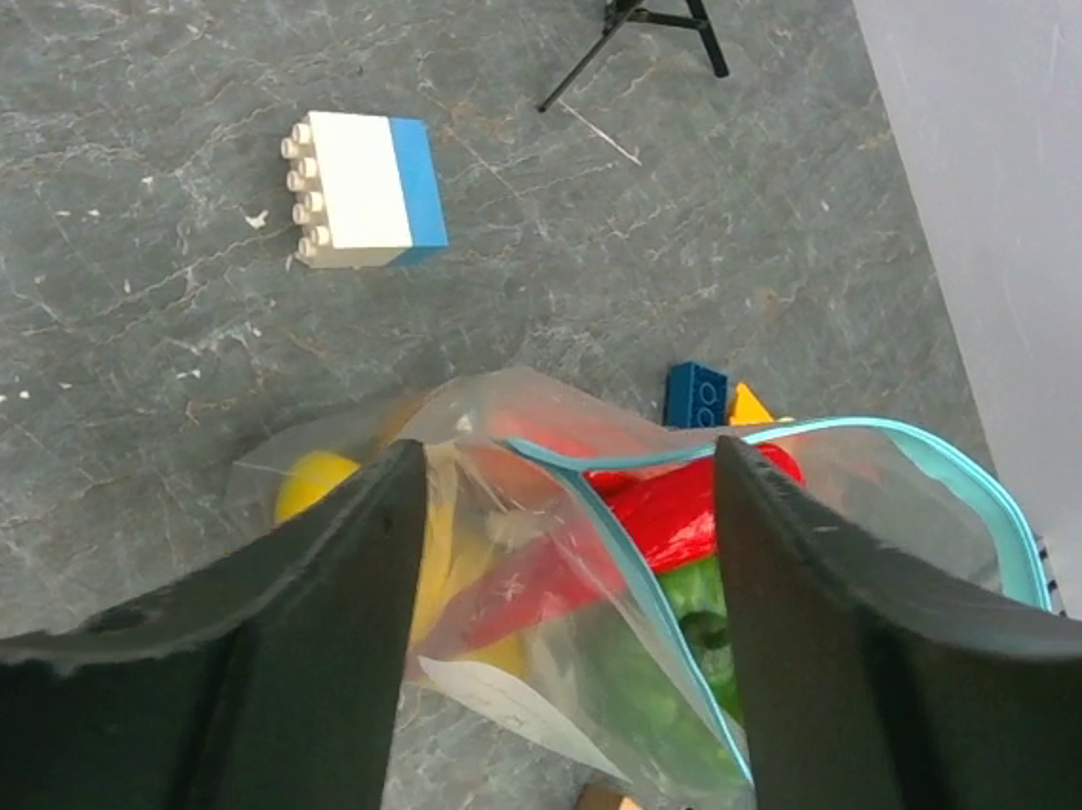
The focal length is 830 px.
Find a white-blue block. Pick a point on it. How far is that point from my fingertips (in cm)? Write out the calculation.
Where the fingertips would meet: at (567, 458), depth ≈ 14.9 cm
White-blue block: at (360, 181), depth ≈ 37.1 cm
Forward = object depth - fingertip depth = 37.1 - 14.9 = 22.2 cm
Right of the fingertips ≈ -9.6 cm
Down from the fingertips ≈ -9.7 cm
Total distance = √(forward² + right² + down²) = √(22.2² + (-9.6)² + (-9.7)²) = 26.1 cm
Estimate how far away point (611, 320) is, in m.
0.490
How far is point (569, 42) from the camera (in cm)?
51.8
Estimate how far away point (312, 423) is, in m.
0.366
